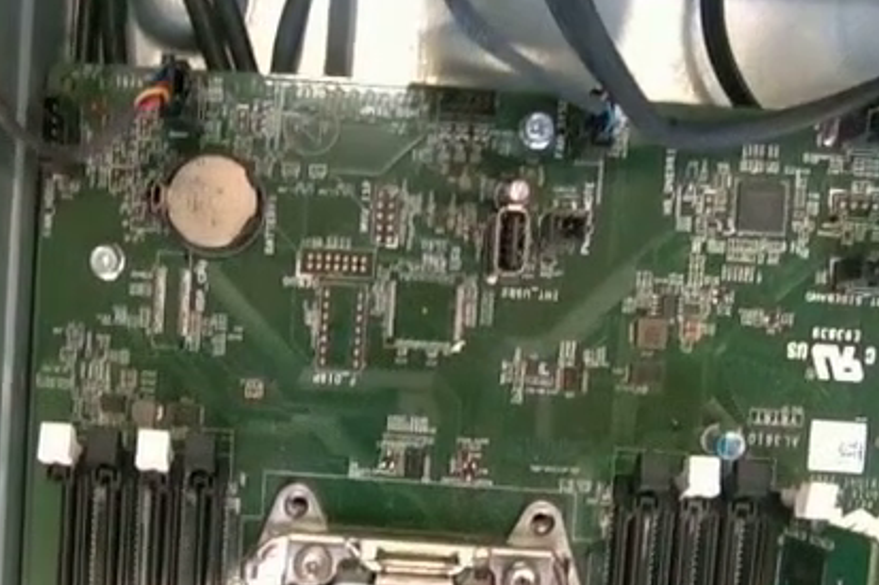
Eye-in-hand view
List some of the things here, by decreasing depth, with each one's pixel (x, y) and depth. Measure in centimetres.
1. metal screw: [107, 262]; 18.9 cm
2. metal screw: [537, 130]; 18.9 cm
3. metal screw: [313, 564]; 18.7 cm

